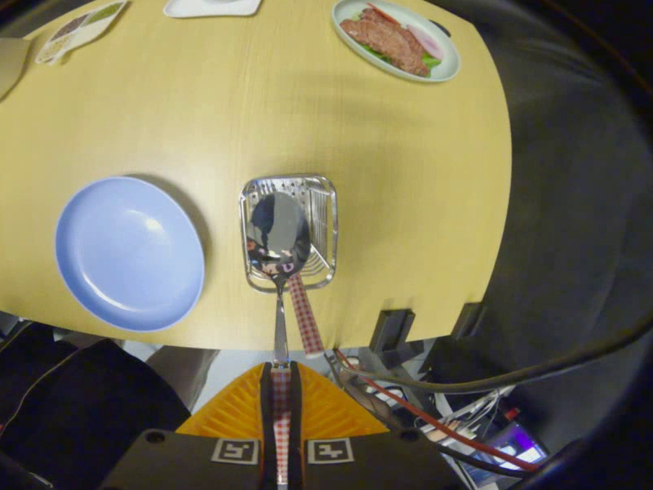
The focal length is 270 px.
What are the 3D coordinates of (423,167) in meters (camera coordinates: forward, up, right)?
(0.331, 0.120, 0.133)

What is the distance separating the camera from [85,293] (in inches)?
9.15

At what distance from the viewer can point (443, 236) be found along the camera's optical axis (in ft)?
1.197

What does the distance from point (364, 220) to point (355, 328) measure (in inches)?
6.89

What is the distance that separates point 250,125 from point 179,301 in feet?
0.819

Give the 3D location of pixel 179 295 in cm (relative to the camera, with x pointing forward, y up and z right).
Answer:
(27.8, -6.7, -17.4)

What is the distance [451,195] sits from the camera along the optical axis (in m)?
0.353

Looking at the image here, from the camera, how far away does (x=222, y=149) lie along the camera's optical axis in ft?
0.863

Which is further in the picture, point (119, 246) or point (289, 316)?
point (289, 316)

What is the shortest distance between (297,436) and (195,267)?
0.814 feet

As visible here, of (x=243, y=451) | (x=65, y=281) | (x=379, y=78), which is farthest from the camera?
(x=379, y=78)

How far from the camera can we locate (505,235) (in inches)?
15.34

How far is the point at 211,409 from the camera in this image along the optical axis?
80 mm

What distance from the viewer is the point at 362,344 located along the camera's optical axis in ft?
1.230

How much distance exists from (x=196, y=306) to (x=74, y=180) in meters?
0.253

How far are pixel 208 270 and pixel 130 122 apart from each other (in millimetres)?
235

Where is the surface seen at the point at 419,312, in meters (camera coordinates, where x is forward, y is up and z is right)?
(0.388, -0.116, 0.149)

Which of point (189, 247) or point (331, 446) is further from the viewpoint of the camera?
point (189, 247)

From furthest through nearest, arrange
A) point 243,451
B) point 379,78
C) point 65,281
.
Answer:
point 379,78 > point 65,281 > point 243,451

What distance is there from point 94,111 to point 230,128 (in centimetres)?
19.3

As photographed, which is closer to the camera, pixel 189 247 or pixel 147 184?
pixel 147 184

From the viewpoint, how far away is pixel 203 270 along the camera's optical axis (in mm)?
263

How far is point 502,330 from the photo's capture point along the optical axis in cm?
35.8
